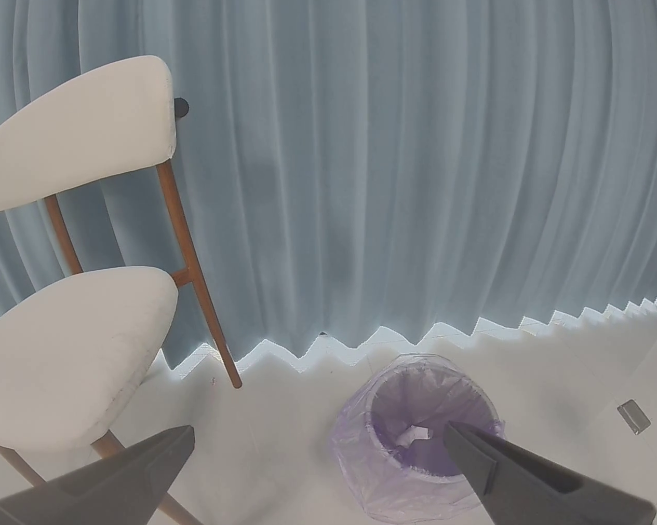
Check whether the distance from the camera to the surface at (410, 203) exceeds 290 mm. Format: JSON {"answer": true}
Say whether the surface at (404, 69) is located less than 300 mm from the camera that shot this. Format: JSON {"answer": false}
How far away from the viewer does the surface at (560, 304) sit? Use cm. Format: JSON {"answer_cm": 92.2}
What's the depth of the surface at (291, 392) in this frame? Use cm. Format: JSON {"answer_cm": 69.1}
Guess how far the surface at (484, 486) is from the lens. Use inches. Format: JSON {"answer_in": 2.3}
